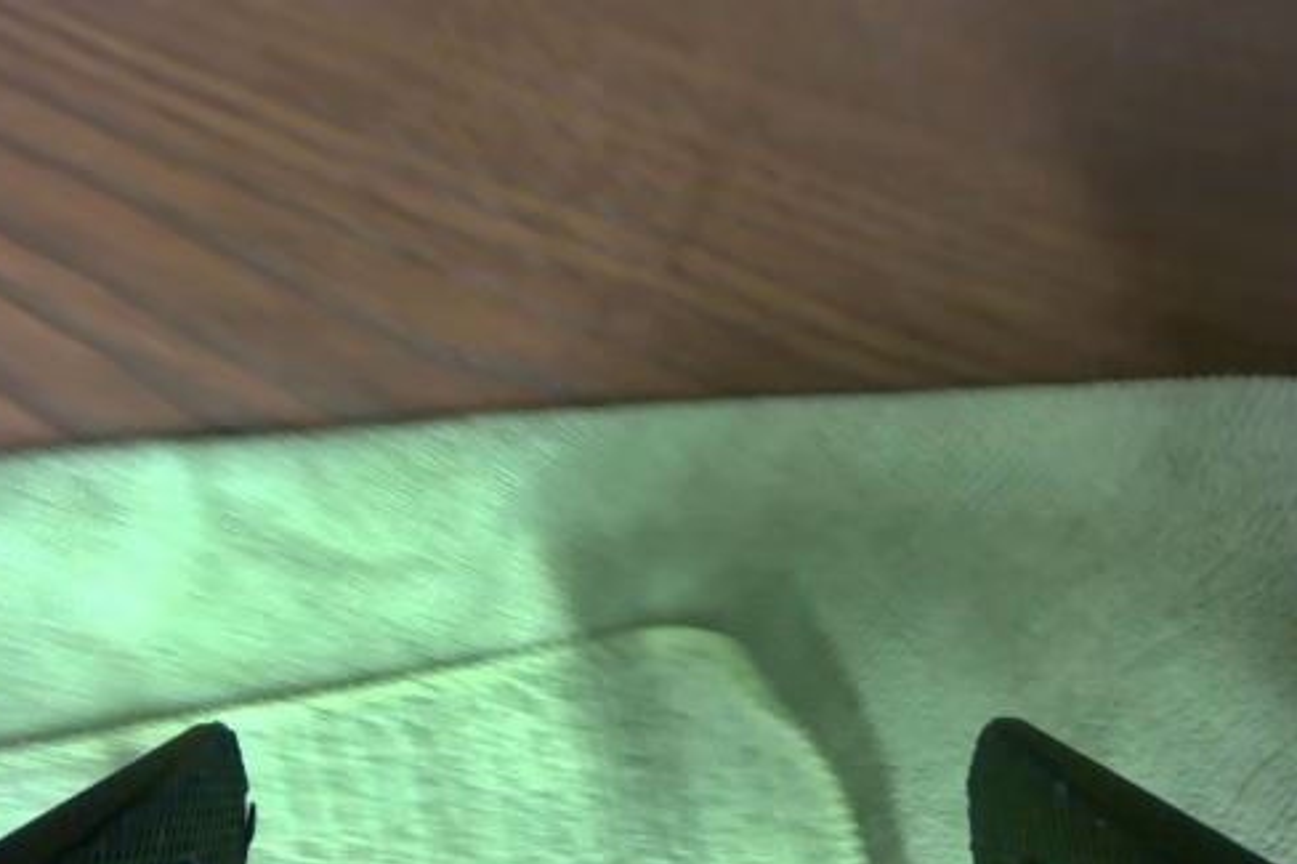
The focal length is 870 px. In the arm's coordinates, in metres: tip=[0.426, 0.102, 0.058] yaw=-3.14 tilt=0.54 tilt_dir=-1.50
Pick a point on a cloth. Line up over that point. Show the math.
Cloth: at (612, 649)
Going straight down, the gripper lands at: (610, 699)
Error right in the picture ≈ 0.000 m
Error up in the picture ≈ 0.009 m
Picture right, in the arm's axes = (cos(yaw), sin(yaw)) = (cos(-3.14), sin(-3.14)) = (-1.000, -0.002)
Picture up, in the arm's axes = (-sin(yaw), cos(yaw)) = (0.002, -1.000)
Move = error right × picture right + error up × picture up = 0.000 × (-1.000, -0.002) + 0.009 × (0.002, -1.000) = (0.000, -0.009) m
Goal = tip + move = (0.426, 0.102) + (0.000, -0.009) = (0.426, 0.093) m
Length of the move = √(0.000² + (-0.009)²) = 0.009 m
Already lined up (within 0.02 m)? 0.009 < 0.02, so yes
